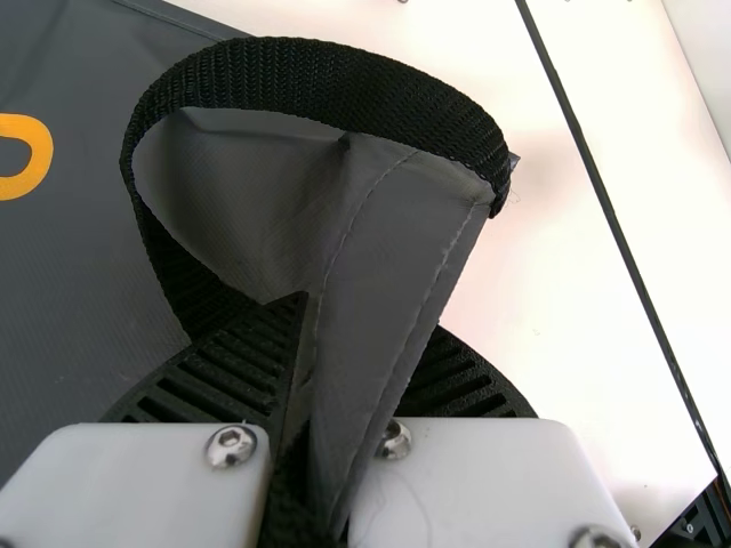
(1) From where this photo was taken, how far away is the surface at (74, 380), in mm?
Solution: about 249 millimeters
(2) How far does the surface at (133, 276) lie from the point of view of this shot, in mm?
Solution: about 275 millimeters
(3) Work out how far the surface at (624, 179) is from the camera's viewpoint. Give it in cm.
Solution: about 50.5 centimeters
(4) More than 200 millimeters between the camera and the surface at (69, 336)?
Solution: yes
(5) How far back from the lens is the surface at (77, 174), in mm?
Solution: about 276 millimeters
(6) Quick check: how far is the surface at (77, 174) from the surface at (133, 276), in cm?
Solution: about 7.4 centimeters
